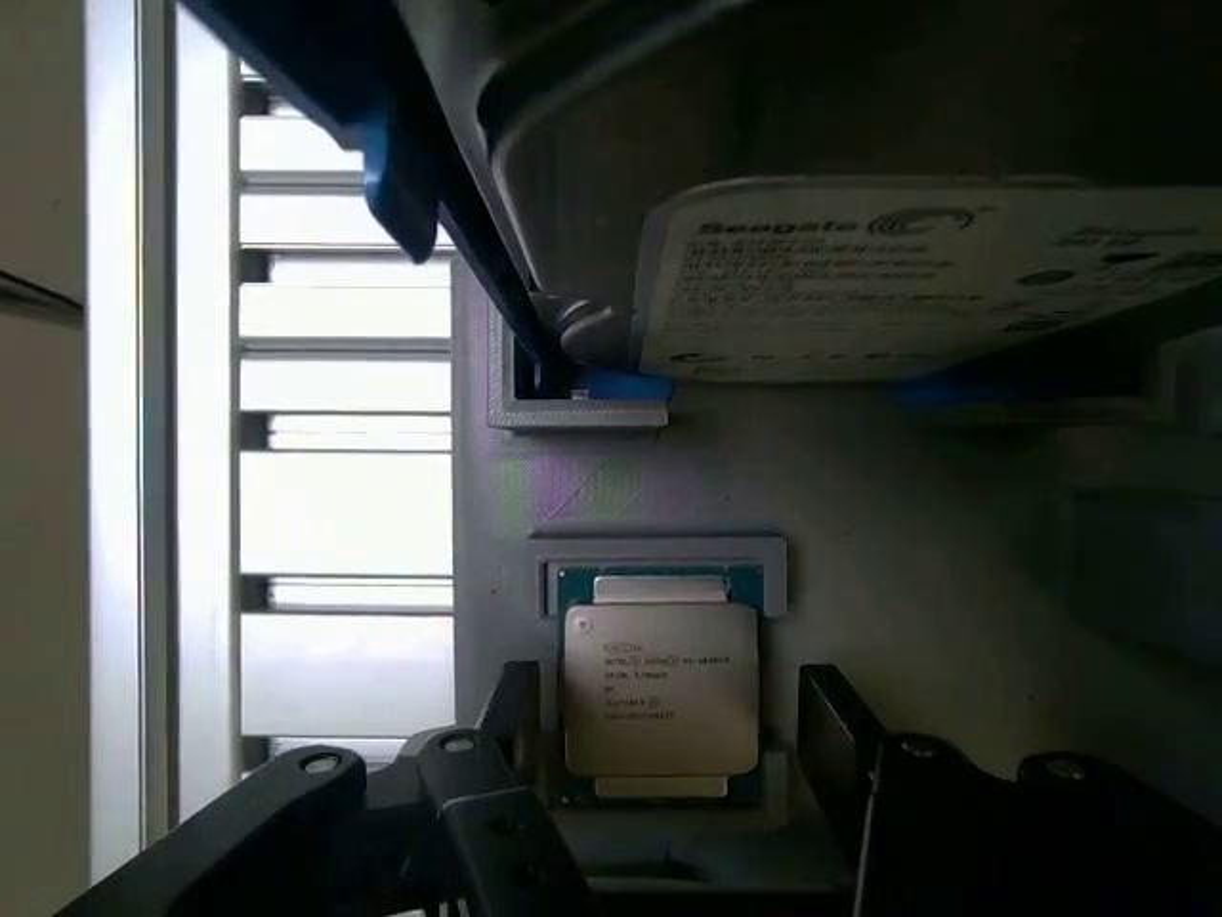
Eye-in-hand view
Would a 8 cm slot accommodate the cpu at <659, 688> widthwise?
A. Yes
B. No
A. Yes
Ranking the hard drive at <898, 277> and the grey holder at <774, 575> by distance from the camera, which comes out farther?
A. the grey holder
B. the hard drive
A. the grey holder
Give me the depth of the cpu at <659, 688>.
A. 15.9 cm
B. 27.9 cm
A. 15.9 cm
